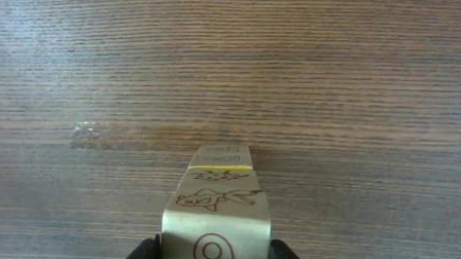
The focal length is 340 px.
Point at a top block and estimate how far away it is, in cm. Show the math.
Position in the image: (216, 256)
Edges: (161, 225), (269, 232)
Apparent size = sqrt((269 - 161)**2 + (232 - 225)**2) = 108 px
Actual size ~ 3.0 cm
Distance from the camera = focal length * actual size / apparent size = 340 * 3.0 / 108 = 9.4 cm
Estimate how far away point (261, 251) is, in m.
0.09
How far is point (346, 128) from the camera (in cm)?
20.4
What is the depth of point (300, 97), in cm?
20.4
